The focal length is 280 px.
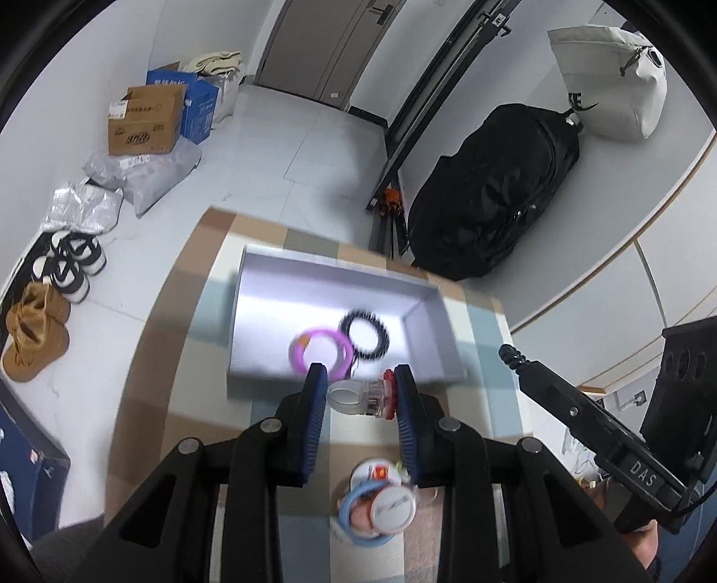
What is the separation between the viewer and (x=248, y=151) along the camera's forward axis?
107.8 cm

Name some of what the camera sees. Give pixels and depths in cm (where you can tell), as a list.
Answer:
- black spiral hair tie (364,333)
- open white box (278,323): 23.6 cm
- pink spiral hair tie (318,351)
- checked tablecloth (179,359): 17.8 cm
- blue ring (344,513)
- black bag (493,193): 42.3 cm

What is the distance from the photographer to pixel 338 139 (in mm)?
1519

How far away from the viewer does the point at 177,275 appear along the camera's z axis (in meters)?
0.212

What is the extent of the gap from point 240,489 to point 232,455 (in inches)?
0.56

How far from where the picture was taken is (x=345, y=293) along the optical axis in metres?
0.250

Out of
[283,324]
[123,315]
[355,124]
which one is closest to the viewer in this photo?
[283,324]

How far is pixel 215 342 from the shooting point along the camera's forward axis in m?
0.200

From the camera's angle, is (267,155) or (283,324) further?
(267,155)

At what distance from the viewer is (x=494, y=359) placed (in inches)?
13.07

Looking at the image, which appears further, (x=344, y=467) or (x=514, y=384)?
(x=514, y=384)

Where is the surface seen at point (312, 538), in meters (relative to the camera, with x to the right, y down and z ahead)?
(-0.033, 0.169, 0.145)

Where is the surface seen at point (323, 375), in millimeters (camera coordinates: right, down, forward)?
(-15, 31, 118)

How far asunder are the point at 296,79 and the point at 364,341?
96.19 inches

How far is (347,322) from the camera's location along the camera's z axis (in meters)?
0.263

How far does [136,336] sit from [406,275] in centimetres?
63.2

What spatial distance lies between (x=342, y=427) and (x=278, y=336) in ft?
0.305

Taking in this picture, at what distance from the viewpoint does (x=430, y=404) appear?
0.312 ft
